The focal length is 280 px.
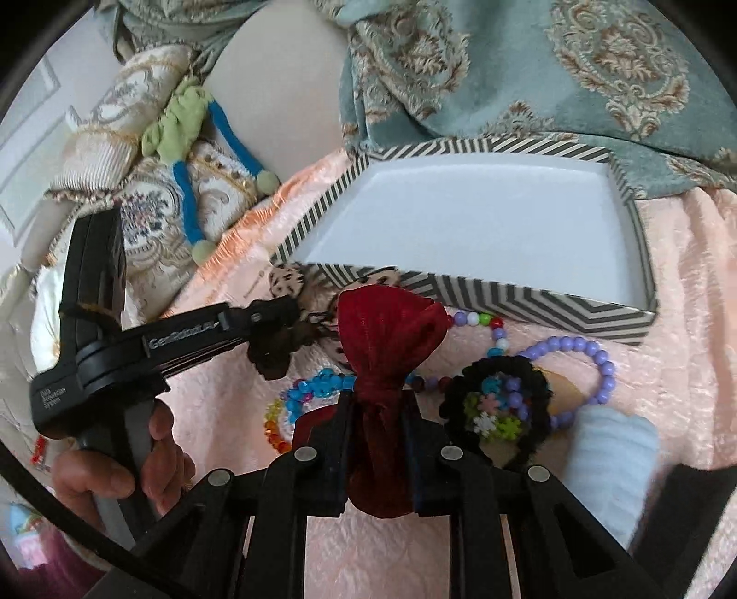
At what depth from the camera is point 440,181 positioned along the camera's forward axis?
300mm

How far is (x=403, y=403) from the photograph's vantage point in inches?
4.09

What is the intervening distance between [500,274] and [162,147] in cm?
87.4

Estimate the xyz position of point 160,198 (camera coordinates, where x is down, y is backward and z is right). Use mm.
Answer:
(-332, -526, -542)

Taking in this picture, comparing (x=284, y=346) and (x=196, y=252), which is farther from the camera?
(x=196, y=252)

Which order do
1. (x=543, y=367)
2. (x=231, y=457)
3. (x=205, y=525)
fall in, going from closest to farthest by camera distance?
(x=205, y=525) < (x=543, y=367) < (x=231, y=457)

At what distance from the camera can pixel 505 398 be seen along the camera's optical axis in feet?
0.446

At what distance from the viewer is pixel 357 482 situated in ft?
0.309

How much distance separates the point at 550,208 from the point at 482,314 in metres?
0.139

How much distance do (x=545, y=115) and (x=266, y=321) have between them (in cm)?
39.7

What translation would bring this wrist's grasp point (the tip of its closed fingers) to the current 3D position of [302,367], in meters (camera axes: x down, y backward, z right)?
(-0.004, -0.096, -0.057)

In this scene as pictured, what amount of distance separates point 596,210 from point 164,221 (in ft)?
2.637

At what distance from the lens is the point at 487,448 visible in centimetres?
13.1

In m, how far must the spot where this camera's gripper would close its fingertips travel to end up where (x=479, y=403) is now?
0.056

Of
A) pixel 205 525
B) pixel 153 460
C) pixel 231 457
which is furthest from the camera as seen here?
pixel 231 457

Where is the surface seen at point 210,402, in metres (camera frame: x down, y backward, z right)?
(0.075, -0.241, -0.159)

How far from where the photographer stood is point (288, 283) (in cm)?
21.7

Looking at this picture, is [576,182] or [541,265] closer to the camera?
[541,265]

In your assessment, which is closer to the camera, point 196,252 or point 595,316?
point 595,316

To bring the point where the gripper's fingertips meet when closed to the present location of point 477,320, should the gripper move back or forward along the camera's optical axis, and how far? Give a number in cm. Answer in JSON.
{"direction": "forward", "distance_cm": 5.5}

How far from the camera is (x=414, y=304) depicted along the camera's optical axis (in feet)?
0.416

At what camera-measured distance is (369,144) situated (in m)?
0.394

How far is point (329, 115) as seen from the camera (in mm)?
473

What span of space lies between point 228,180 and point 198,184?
0.085 metres

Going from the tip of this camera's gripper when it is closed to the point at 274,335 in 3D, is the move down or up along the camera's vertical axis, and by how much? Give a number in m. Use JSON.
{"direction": "up", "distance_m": 0.031}

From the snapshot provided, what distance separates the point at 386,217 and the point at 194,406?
0.293 m

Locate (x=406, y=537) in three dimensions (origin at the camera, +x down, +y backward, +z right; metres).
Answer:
(0.112, -0.121, 0.019)
